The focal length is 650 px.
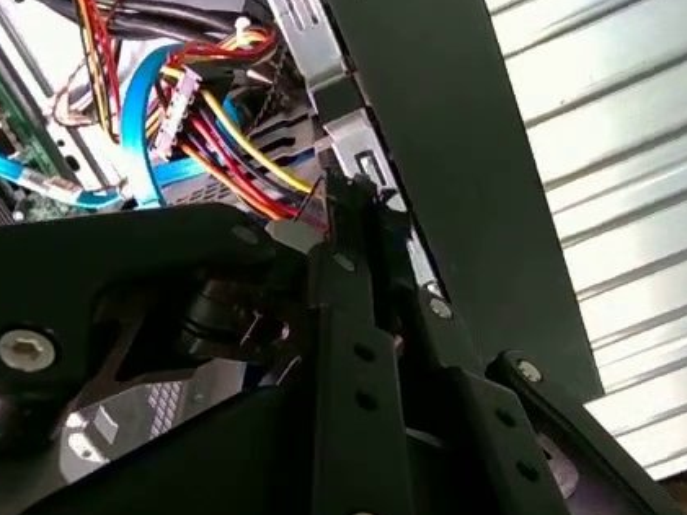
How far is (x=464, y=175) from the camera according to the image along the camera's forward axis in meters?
0.182

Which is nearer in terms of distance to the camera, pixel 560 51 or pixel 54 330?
pixel 54 330

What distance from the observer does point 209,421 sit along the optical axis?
7.8 centimetres

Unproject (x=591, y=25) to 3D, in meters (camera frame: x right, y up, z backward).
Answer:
(0.126, 0.118, -0.336)

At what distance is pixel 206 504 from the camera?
6.7cm

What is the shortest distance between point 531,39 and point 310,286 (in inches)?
10.81

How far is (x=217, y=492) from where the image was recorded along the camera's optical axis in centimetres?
6.9

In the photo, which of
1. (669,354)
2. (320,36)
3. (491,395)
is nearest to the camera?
(491,395)

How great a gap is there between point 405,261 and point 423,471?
0.066 meters

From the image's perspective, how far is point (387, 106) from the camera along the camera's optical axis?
0.565 feet

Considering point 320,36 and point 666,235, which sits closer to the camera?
point 320,36

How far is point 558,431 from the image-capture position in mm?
111

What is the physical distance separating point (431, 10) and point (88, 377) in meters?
0.129

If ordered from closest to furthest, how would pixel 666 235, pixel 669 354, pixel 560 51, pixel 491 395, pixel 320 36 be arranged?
pixel 491 395 → pixel 320 36 → pixel 560 51 → pixel 666 235 → pixel 669 354

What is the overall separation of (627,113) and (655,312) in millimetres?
132

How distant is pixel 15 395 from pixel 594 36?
0.343m

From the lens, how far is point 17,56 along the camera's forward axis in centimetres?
30.9

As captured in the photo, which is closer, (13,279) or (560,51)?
(13,279)

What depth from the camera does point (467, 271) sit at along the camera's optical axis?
0.639ft

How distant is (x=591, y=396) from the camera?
219mm

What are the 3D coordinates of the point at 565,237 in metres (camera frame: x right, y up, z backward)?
(0.130, 0.012, -0.387)

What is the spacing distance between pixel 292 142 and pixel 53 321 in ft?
0.748

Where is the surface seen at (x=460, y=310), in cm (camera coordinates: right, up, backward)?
(3.6, -1.6, -20.1)
